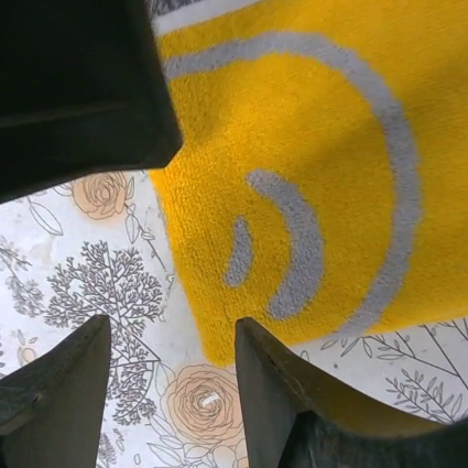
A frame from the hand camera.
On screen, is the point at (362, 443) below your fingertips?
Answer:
Yes.
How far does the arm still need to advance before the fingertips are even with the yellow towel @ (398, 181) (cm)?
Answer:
Around 4.0 cm forward.
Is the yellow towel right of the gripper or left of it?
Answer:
That's right.
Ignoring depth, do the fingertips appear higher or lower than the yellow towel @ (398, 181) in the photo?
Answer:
The fingertips are lower in the photo.
